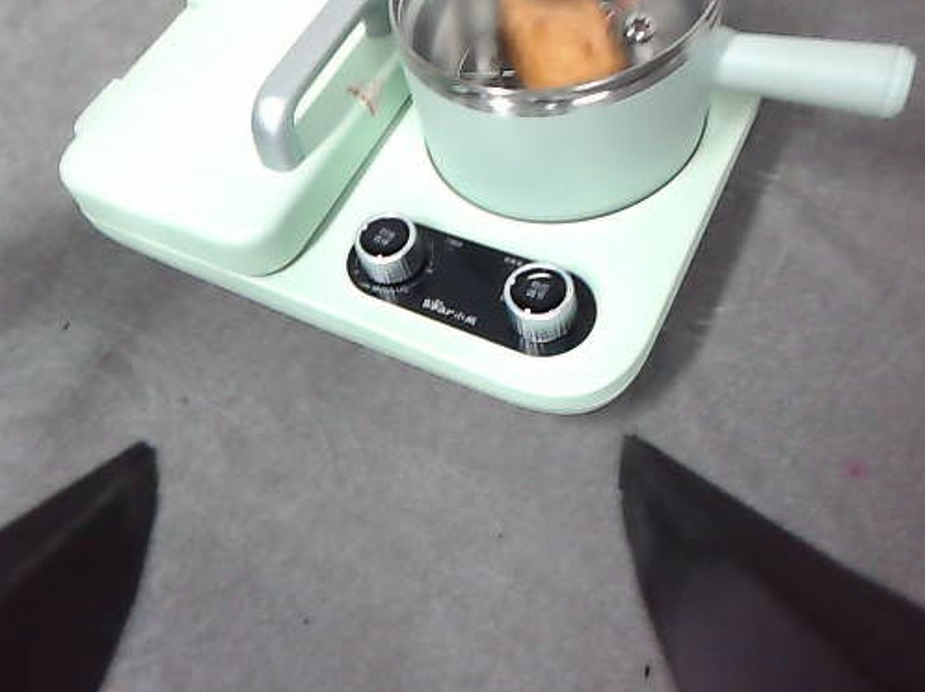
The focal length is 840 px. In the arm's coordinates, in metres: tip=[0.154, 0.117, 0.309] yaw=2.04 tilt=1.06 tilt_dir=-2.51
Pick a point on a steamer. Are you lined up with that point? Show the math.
Steamer: at (555, 142)
Where the gripper would land if lowered straight down: below the image
Gap right in the image ≈ 0.032 m
Gap up in the image ≈ 0.227 m
Image right, in the arm's axes = (cos(yaw), sin(yaw)) = (cos(2.04), sin(2.04)) = (-0.452, 0.892)
Image up, in the arm's axes = (-sin(yaw), cos(yaw)) = (-0.892, -0.452)
Move = gap right × image right + gap up × image up = 0.032 × (-0.452, 0.892) + 0.227 × (-0.892, -0.452) = (-0.217, -0.074) m
New position = tip + move = (0.154, 0.117) + (-0.217, -0.074) = (-0.063, 0.043) m
Distance to move = √((-0.217)² + (-0.074)²) = 0.229 m
Lined up (within 0.02 m)? 0.229 ≥ 0.02, so no
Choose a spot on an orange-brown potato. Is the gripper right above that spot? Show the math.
Orange-brown potato: at (555, 30)
Where the gripper would land if lowered straight down: below the image
Gap right in the image ≈ 0.041 m
Gap up in the image ≈ 0.277 m
Image right, in the arm's axes = (cos(yaw), sin(yaw)) = (cos(2.04), sin(2.04)) = (-0.452, 0.892)
Image up, in the arm's axes = (-sin(yaw), cos(yaw)) = (-0.892, -0.452)
Move = gap right × image right + gap up × image up = 0.041 × (-0.452, 0.892) + 0.277 × (-0.892, -0.452) = (-0.266, -0.089) m
New position = tip + move = (0.154, 0.117) + (-0.266, -0.089) = (-0.112, 0.028) m
Distance to move = √((-0.266)² + (-0.089)²) = 0.280 m
Lined up (within 0.02 m)? 0.280 ≥ 0.02, so no
